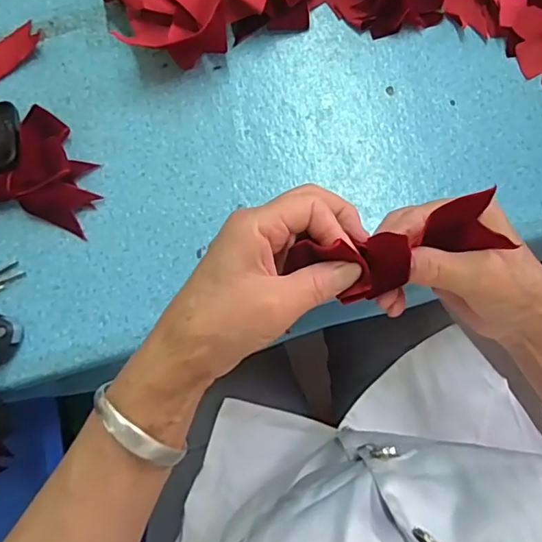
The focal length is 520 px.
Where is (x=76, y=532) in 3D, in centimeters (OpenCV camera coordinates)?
(-9.3, 12.1, 29.7)

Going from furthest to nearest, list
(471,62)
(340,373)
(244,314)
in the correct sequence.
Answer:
(340,373)
(471,62)
(244,314)

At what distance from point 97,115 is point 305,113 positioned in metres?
0.193

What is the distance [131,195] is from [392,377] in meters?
0.300

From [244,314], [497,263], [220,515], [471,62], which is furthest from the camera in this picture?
[220,515]

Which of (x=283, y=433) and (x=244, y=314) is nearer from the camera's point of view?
(x=244, y=314)

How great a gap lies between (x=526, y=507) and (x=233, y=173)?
31.9 cm

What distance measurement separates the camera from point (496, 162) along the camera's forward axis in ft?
1.467

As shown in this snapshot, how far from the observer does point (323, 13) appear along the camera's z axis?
18.43 inches

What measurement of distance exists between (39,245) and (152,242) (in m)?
0.096

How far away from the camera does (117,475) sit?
11.89 inches

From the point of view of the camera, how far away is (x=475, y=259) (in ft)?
1.025

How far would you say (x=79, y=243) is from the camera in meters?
0.468

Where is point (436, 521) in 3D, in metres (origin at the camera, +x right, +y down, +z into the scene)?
(0.086, 0.122, 0.292)

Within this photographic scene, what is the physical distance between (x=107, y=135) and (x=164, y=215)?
9.6 cm

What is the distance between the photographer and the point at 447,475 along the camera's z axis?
0.318 metres

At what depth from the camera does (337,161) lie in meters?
0.455

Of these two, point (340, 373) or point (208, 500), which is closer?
point (208, 500)

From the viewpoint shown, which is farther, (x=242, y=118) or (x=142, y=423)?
(x=242, y=118)

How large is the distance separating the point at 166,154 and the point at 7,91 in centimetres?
16.3

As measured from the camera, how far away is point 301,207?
0.300 m

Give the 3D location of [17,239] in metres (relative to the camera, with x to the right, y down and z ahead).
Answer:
(-0.215, -0.034, 0.471)

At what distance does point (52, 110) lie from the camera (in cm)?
47.9
